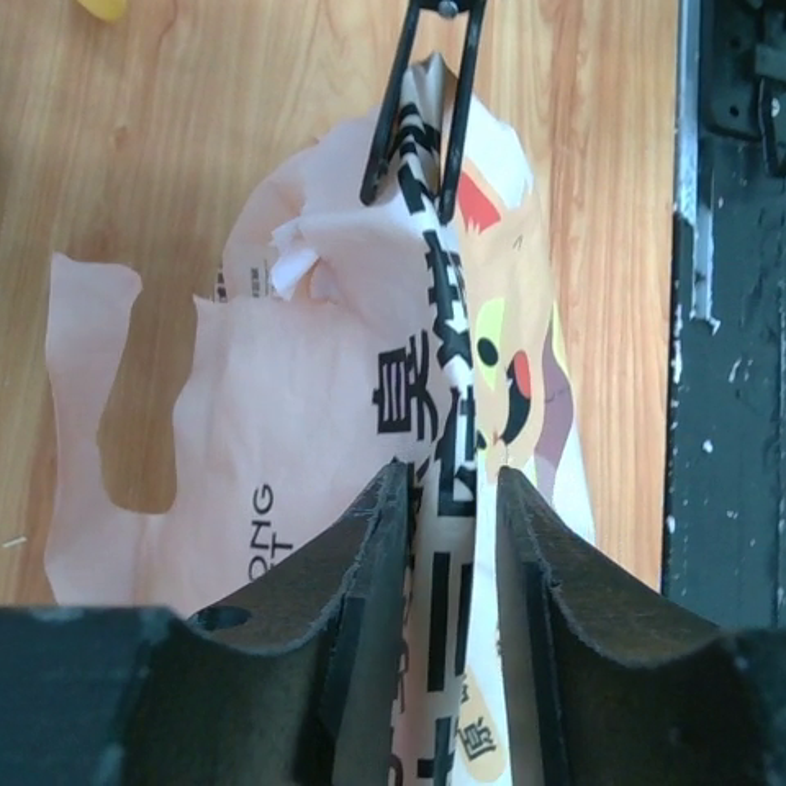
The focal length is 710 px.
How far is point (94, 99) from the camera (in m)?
0.29
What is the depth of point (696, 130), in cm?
37.5
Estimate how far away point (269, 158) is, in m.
0.31
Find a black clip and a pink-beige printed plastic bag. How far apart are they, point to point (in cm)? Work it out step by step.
Black clip: at (452, 151), depth ≈ 14.6 cm
Pink-beige printed plastic bag: at (336, 388), depth ≈ 16.4 cm
Offset across the image ≈ 5.6 cm
Depth offset = 16.4 - 14.6 = 1.8 cm
Total distance = √(offset across the image² + depth offset²) = √(5.6² + 1.8²) = 5.9 cm
